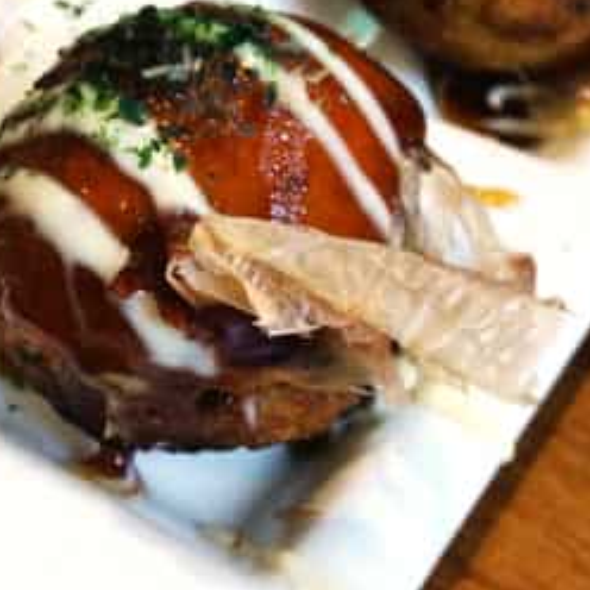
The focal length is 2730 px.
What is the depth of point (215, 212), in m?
0.240
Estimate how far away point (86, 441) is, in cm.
25.6
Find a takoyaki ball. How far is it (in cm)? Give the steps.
Location: (143, 203)
Opposite edges: (63, 412), (300, 22)
Span in the image = √((300 − 63)² + (412 − 22)²) = 456 px
True span ≈ 4.1 cm
Distance from the camera = focal length × true span ÷ span in the image = 2730 × 4.1 ÷ 456 = 24.5 cm
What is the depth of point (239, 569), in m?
0.242
